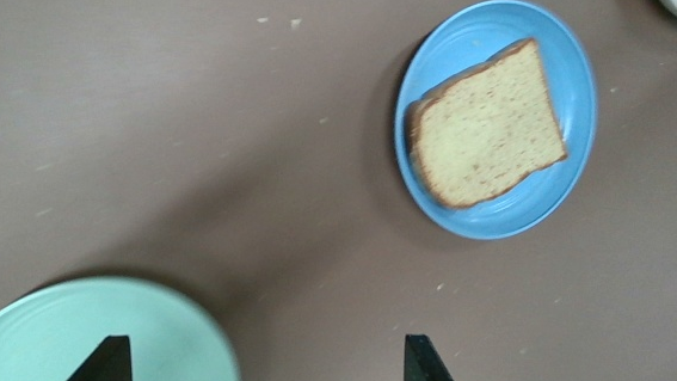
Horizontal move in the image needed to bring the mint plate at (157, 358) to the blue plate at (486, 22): right.
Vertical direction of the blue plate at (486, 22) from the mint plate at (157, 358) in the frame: up
